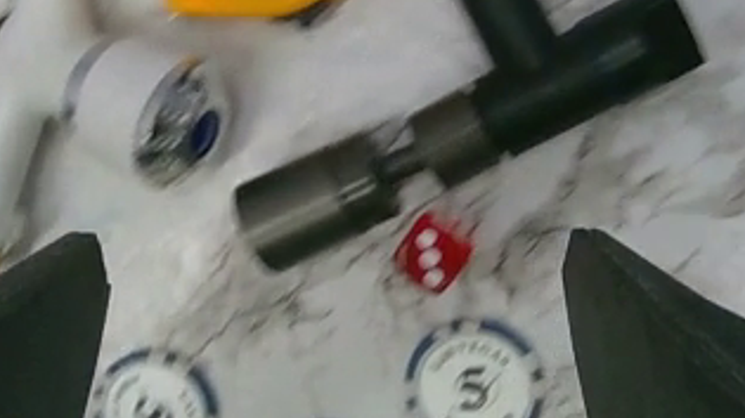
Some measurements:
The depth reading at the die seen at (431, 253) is 10.0 in.
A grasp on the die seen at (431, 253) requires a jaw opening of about 0.7 in.
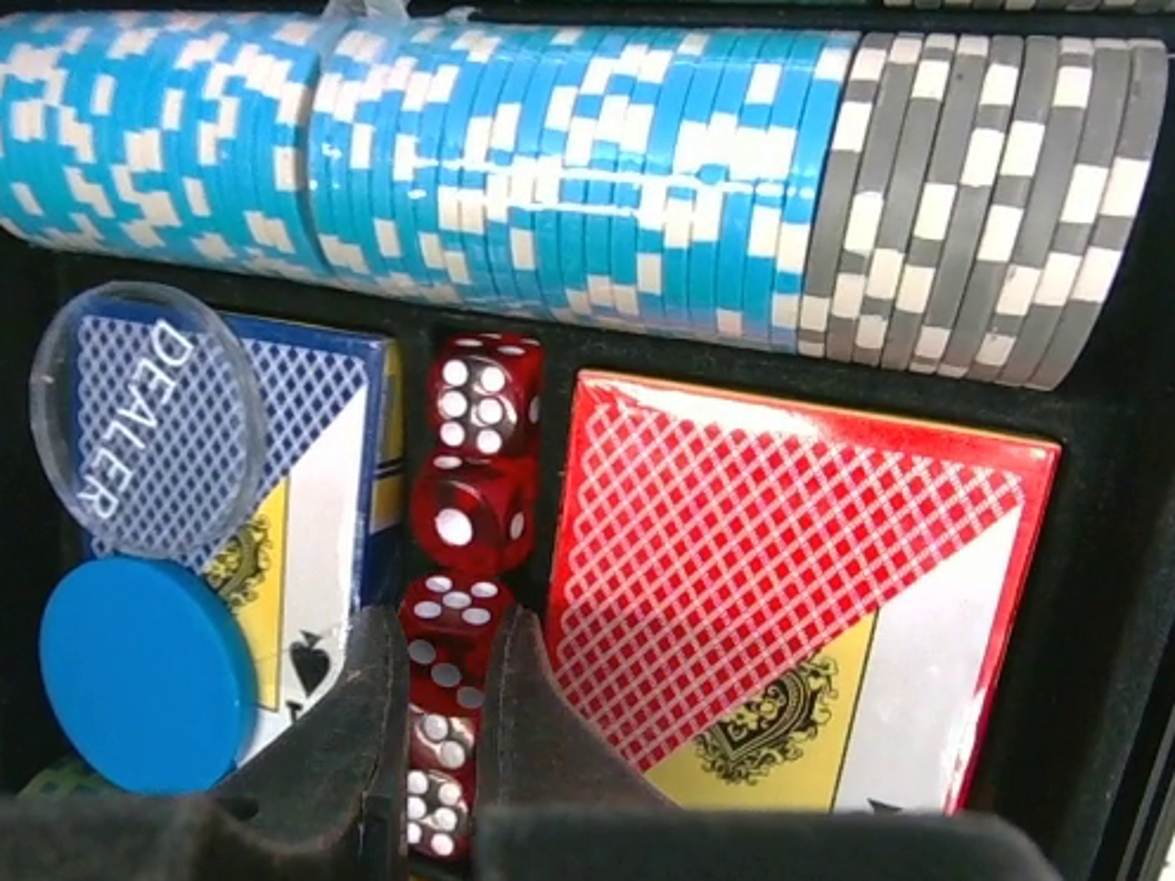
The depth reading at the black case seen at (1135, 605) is 4.1 in.
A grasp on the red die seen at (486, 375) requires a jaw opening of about 0.7 in.
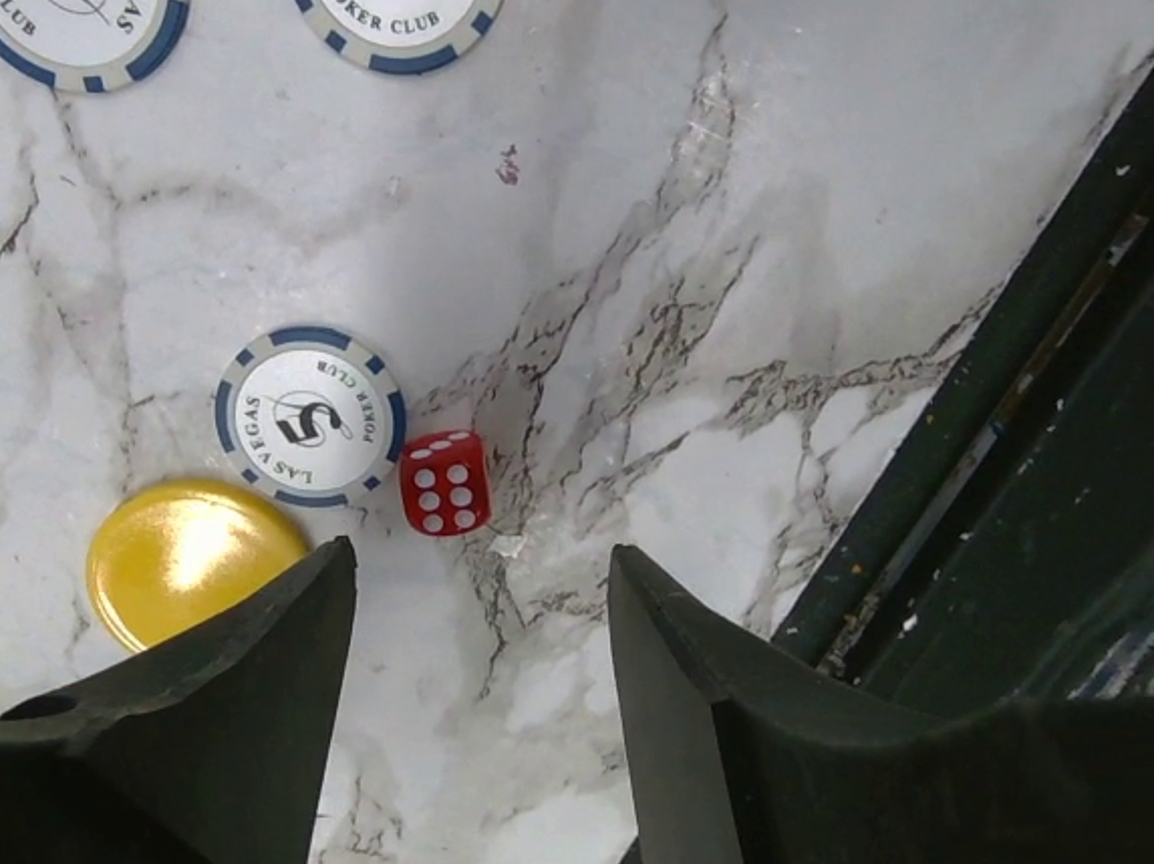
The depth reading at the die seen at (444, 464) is 6.3 in.
